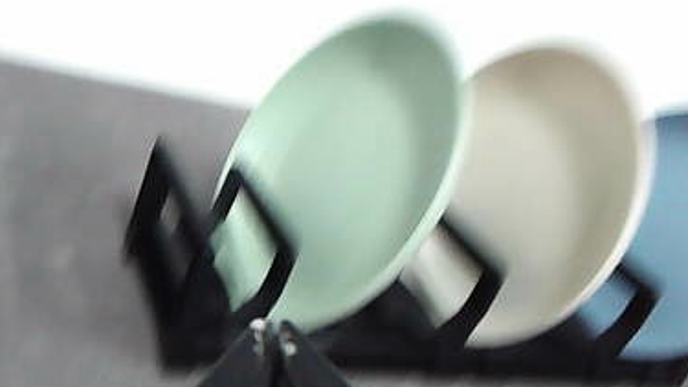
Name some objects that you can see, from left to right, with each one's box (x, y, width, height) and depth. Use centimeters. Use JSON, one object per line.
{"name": "green plate", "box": [215, 17, 251, 313], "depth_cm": 50.6}
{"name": "beige plate", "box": [404, 46, 249, 301], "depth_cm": 53.8}

